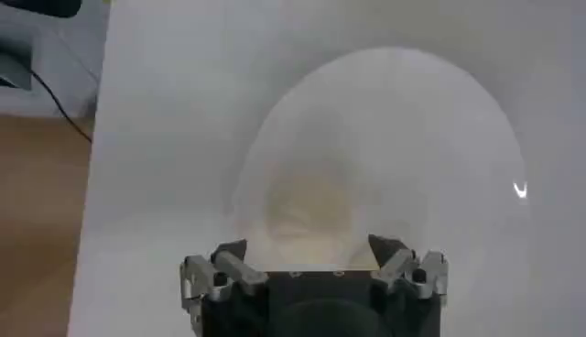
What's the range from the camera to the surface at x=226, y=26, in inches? 10.2 in
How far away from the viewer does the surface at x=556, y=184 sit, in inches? 14.2 in
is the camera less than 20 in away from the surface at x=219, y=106 Yep
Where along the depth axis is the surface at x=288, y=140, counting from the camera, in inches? 10.7 in
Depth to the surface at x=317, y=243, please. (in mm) 284 mm
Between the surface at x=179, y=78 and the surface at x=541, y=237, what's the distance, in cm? 43.9 cm
